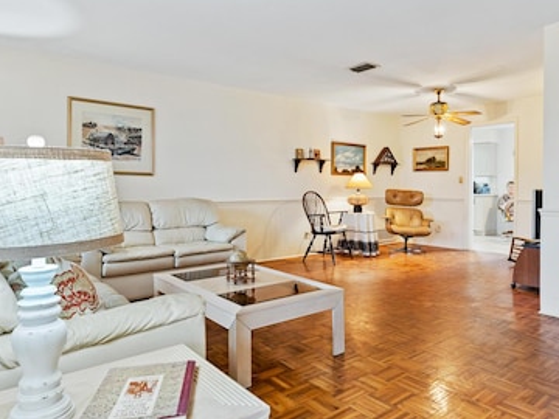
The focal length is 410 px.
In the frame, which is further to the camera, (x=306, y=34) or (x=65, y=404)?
(x=306, y=34)

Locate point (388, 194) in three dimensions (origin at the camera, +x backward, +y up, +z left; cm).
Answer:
(-685, 27, -194)

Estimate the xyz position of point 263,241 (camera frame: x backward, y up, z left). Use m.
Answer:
(-5.85, -0.42, 0.18)

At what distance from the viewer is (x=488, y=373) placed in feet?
7.40

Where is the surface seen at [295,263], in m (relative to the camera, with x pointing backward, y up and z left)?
(-5.67, -0.71, -0.27)

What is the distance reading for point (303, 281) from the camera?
9.58 feet

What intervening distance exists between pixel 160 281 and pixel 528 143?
5.16m

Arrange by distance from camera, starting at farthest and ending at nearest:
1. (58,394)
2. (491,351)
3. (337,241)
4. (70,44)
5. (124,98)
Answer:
(337,241) → (124,98) → (70,44) → (491,351) → (58,394)

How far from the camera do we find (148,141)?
4849mm

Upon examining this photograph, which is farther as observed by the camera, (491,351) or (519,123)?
(519,123)

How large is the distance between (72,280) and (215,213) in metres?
2.82

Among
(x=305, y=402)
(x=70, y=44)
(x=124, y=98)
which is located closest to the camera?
(x=305, y=402)

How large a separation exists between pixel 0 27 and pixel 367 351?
12.6 ft

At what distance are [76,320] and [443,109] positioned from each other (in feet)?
14.9

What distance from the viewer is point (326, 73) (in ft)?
14.7

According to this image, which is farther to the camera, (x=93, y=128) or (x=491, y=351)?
(x=93, y=128)

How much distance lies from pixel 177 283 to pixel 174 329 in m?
1.22

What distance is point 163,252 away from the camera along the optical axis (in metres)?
4.04

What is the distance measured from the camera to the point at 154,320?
165cm

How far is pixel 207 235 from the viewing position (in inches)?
187

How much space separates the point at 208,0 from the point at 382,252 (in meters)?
4.66

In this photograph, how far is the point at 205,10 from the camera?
297 cm

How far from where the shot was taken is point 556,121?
2.93m
